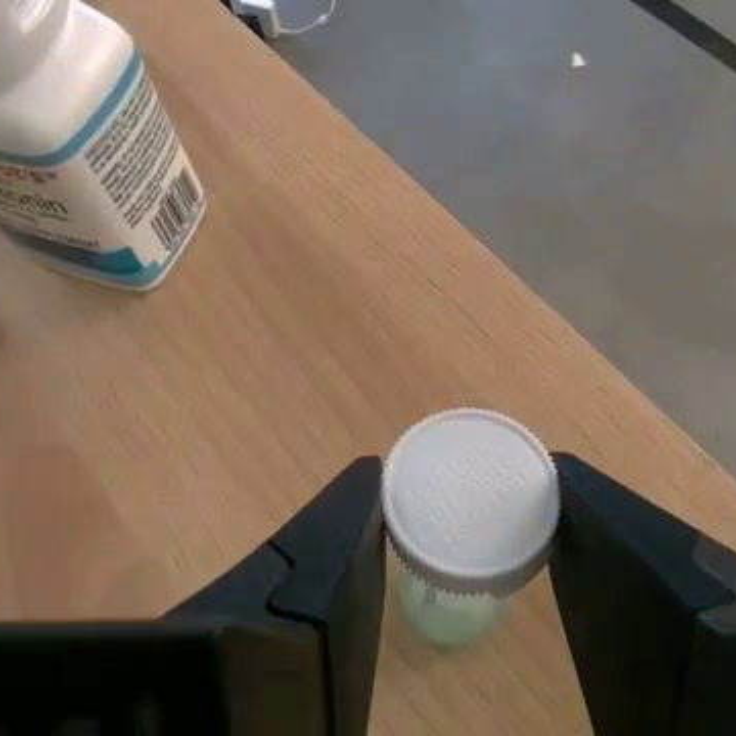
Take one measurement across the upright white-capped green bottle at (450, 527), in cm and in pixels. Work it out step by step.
Actual span: about 2.4 cm
Edges: (388, 539), (559, 507)
Span in pixels = sqrt((559 - 388)^2 + (539 - 507)^2) = 174 px
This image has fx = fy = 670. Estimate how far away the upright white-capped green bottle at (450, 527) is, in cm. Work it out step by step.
Depth = focal length * actual span / span in pixels = 670 * 2.4 / 174 = 9.2 cm
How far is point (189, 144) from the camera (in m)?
0.198
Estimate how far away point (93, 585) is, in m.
0.151
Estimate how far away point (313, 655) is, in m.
0.056
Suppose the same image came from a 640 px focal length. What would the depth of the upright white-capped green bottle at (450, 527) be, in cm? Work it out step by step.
Depth = focal length * actual span / span in pixels = 640 * 2.4 / 174 = 8.8 cm
